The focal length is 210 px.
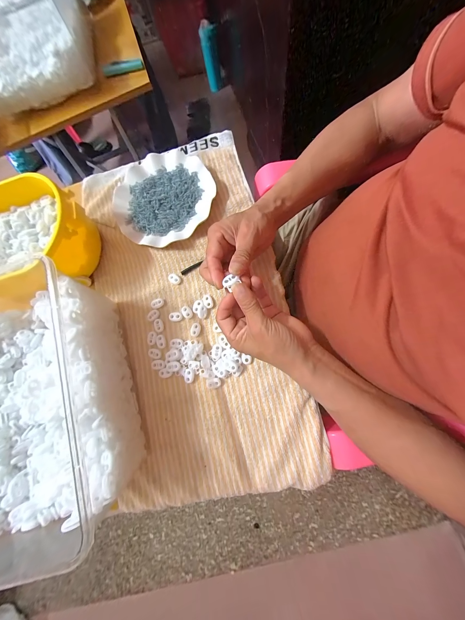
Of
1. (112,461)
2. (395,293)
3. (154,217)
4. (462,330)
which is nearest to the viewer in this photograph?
(462,330)

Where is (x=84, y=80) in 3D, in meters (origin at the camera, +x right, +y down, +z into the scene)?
(-0.333, -0.518, 0.475)

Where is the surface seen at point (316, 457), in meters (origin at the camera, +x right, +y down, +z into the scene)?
(0.114, 0.199, 0.284)

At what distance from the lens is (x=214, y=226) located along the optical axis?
0.274 meters

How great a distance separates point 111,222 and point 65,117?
33.6cm

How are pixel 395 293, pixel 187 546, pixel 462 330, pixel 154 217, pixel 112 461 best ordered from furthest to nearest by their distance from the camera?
pixel 187 546 > pixel 154 217 > pixel 112 461 > pixel 395 293 > pixel 462 330

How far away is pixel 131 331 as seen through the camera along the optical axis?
372 millimetres

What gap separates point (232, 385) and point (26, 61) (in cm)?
81.9

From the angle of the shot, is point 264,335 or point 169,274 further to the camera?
point 169,274

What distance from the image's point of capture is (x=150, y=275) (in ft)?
1.245

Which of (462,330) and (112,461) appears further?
(112,461)

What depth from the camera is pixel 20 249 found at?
0.354m

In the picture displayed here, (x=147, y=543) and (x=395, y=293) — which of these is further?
(x=147, y=543)

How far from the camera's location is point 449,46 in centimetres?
20.3

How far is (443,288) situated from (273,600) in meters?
1.058

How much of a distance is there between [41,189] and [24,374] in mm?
291

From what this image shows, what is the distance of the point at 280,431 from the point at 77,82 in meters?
0.822

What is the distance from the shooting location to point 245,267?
261 mm

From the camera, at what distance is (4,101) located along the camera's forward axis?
0.473m

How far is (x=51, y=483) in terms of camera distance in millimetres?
242

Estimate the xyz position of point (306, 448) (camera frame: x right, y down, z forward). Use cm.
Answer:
(10.1, 19.0, 29.0)

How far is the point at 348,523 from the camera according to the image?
26.45 inches

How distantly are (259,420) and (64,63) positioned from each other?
2.588 feet
